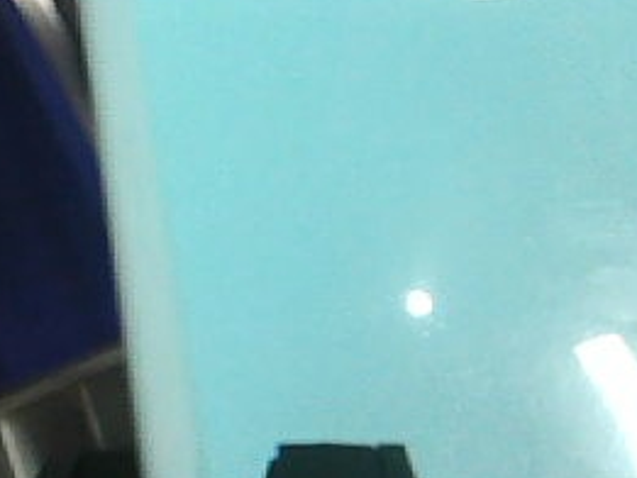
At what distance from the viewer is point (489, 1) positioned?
20.8 cm

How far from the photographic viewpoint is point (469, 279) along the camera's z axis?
0.613 feet

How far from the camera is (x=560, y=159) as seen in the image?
0.199m

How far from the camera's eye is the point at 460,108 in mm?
199

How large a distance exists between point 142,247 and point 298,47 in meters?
0.095

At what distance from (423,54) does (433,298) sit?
0.143ft

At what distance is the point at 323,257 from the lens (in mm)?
184

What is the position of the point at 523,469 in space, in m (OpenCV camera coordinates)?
(0.028, 0.032, 0.174)

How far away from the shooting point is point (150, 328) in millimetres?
105

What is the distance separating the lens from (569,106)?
20.4 cm

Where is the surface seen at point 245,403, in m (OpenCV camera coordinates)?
(-0.011, 0.024, 0.175)

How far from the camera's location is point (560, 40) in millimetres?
208

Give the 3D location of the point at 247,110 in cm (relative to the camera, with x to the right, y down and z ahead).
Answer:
(-1.1, -2.1, 19.4)

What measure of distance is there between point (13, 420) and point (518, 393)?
15.6cm

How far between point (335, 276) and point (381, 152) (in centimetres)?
2.4

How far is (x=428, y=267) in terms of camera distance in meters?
0.186
